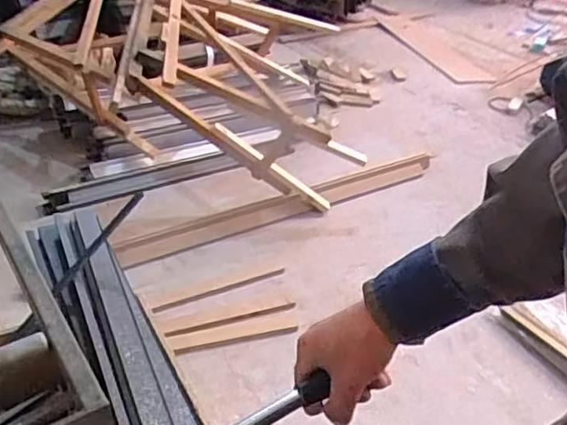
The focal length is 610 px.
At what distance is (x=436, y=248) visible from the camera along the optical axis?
20.30 inches

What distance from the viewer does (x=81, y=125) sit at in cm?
259.5

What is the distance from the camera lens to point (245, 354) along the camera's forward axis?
1.799 metres

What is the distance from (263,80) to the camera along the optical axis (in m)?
2.902

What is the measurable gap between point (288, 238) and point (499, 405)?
0.941 m

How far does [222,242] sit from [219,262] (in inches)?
3.97

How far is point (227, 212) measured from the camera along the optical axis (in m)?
2.361

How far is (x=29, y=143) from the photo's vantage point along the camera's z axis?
2.675m

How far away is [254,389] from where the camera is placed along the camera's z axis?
1.723m

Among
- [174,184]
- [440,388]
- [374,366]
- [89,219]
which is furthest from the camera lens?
[174,184]

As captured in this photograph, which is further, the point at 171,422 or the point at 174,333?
the point at 174,333

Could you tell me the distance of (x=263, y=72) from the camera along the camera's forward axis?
2.896 metres

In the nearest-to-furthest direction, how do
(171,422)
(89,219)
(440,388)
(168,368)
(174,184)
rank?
(171,422), (168,368), (440,388), (89,219), (174,184)

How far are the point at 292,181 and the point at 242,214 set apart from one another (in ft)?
0.847

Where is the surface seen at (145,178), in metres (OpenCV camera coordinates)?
(-0.572, -0.141, 2.526)

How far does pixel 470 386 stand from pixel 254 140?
1471 mm

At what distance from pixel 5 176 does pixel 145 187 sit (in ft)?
1.806

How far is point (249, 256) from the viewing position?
7.127 ft

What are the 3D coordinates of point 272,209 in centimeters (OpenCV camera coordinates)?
(-4.3, -1.1, 239.9)

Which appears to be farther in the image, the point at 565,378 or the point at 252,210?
the point at 252,210

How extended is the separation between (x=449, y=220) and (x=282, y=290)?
0.925 metres

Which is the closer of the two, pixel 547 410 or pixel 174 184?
pixel 547 410

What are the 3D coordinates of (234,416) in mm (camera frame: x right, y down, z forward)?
(-131, 550, 1642)
